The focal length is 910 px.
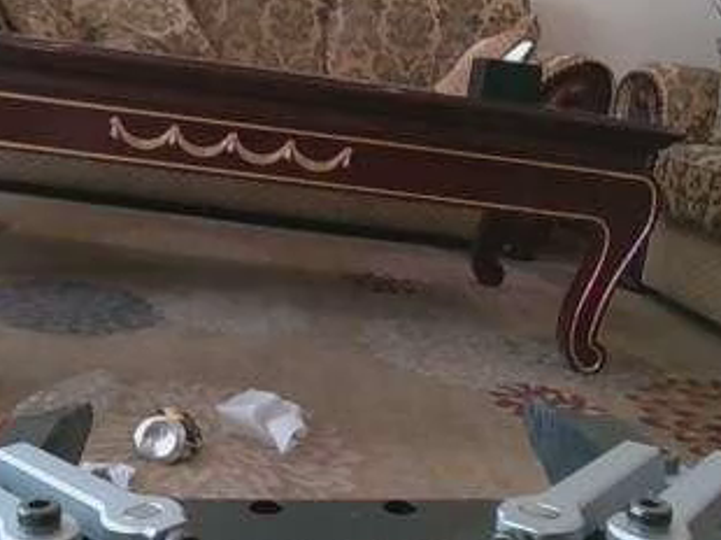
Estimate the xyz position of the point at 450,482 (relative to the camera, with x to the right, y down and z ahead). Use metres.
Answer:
(0.119, 0.291, 1.291)

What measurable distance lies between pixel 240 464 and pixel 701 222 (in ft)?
5.07

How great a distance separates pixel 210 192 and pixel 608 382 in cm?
142.6

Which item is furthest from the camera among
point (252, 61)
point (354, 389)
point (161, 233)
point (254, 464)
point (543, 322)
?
point (252, 61)

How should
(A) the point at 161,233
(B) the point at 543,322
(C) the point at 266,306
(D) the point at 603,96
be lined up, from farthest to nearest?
(D) the point at 603,96 → (A) the point at 161,233 → (B) the point at 543,322 → (C) the point at 266,306

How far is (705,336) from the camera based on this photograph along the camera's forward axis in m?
2.37

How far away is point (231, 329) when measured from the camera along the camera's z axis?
5.889ft

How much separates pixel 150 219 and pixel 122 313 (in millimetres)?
980

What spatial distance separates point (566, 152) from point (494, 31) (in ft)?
5.90

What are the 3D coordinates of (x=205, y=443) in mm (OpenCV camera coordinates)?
(-217, 240, 1270)

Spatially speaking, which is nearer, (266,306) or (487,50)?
(266,306)

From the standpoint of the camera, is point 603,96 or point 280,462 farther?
point 603,96

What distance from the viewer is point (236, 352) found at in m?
1.67

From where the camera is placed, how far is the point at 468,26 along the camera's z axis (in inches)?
135.15

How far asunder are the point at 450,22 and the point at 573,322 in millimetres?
1854

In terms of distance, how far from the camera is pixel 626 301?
2.60 metres

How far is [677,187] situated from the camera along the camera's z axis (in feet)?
8.04

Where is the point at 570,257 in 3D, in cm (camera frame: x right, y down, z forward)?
(69.5, -4.8, 313.7)

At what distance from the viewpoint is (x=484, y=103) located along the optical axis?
170.7cm

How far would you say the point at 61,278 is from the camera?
1957 mm

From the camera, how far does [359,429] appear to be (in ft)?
4.63

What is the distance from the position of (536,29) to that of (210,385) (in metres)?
2.00

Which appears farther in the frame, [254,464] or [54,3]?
[54,3]
